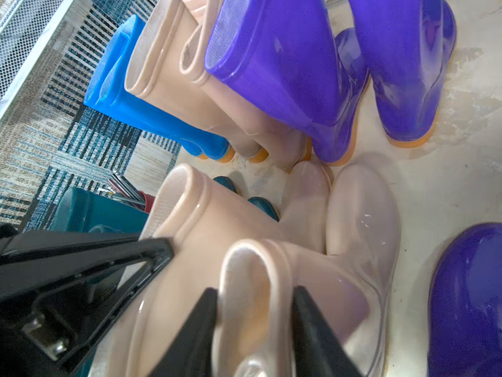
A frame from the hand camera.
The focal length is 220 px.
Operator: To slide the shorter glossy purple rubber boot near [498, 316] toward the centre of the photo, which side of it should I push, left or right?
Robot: right
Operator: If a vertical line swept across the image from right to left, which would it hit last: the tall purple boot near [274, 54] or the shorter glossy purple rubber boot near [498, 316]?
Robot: the tall purple boot
